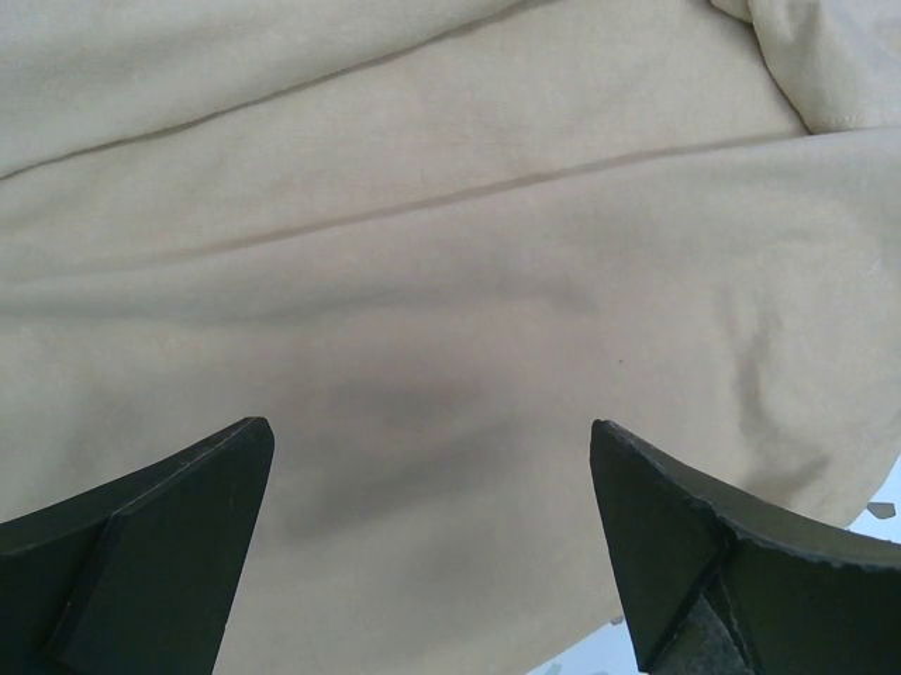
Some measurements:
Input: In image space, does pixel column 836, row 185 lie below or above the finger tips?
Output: Pixel column 836, row 185 appears above the finger tips in the shot.
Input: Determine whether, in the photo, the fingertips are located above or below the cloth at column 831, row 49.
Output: The fingertips appear below the cloth at column 831, row 49 in the photo.
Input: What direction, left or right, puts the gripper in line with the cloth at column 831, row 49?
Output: That's right.
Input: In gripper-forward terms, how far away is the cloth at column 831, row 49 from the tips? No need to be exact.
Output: I'd say 0.15 meters.
